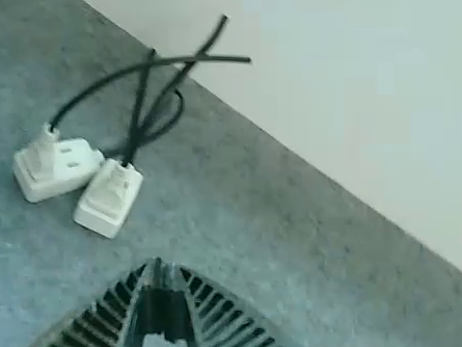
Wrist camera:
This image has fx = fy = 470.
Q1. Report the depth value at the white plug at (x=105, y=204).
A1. Around 30.2 cm

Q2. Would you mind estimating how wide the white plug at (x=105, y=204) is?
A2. Around 3.1 cm

